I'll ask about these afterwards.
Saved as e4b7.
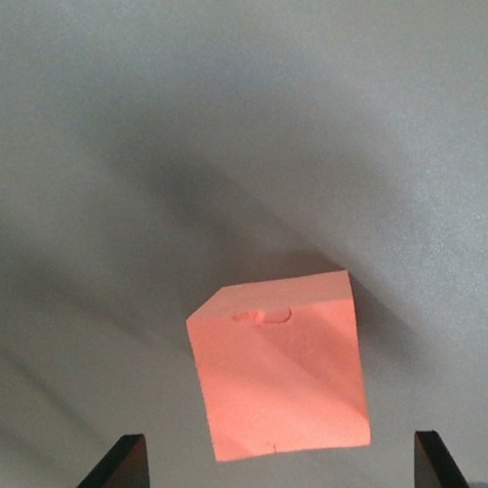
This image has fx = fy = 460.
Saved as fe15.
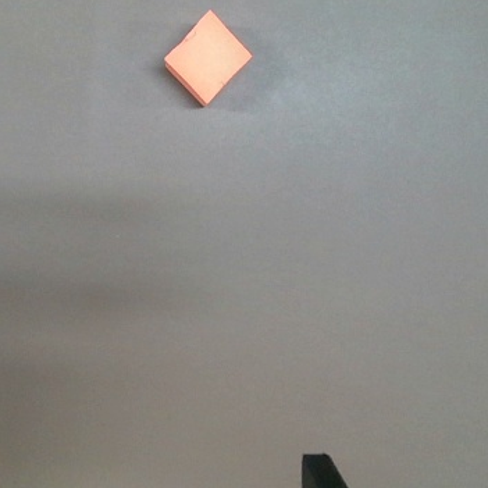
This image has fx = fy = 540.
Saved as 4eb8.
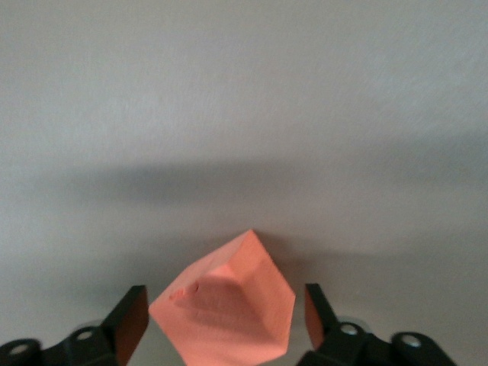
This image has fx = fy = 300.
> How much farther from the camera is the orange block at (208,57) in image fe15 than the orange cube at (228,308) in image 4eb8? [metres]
0.365 meters
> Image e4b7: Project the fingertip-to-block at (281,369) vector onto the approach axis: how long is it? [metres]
0.007 meters
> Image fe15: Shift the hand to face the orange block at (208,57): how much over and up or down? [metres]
right by 0.042 meters and up by 0.220 meters
